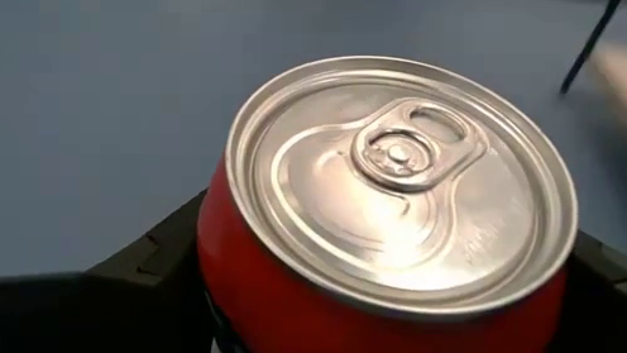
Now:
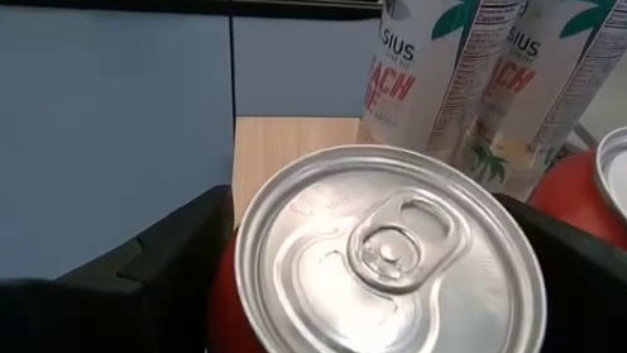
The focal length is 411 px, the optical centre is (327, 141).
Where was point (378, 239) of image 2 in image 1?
moved
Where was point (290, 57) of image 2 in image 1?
[560, 21]
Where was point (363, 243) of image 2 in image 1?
moved
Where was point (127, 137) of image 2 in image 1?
[460, 58]
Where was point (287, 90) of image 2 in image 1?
[573, 45]
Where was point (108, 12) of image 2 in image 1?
out of view
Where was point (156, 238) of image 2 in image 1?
on the gripper
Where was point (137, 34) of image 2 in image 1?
out of view
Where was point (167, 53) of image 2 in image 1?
[454, 4]
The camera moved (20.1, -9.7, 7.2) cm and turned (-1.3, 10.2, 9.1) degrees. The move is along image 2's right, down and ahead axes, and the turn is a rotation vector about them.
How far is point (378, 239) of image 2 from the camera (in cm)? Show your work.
In image 1: it moved, so can't triangulate
Estimated depth ≈ 7.5 cm
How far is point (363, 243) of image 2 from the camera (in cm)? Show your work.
In image 1: it moved, so can't triangulate
Estimated depth ≈ 7.3 cm
